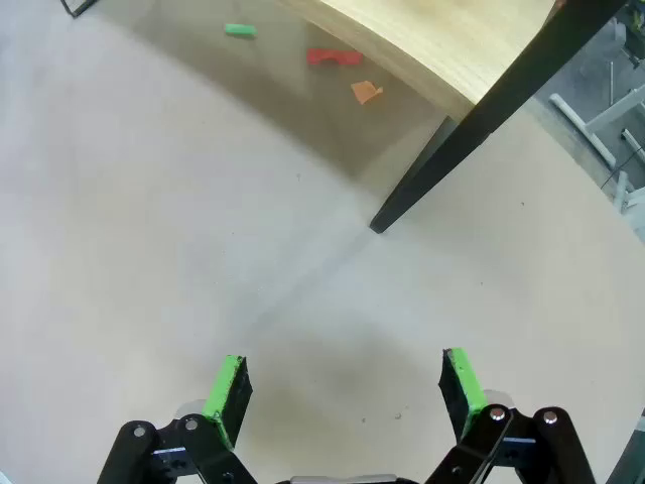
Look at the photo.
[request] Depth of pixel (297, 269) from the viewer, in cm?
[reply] 25.3 cm, roughly.
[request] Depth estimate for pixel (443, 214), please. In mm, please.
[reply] It's about 258 mm away.
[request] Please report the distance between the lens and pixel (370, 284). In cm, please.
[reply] Looks like 25.1 cm.
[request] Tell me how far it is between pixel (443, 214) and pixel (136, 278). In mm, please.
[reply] Best guess: 232 mm.
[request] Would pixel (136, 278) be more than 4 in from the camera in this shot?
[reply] Yep
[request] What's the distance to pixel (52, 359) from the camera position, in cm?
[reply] 24.3 cm or so.
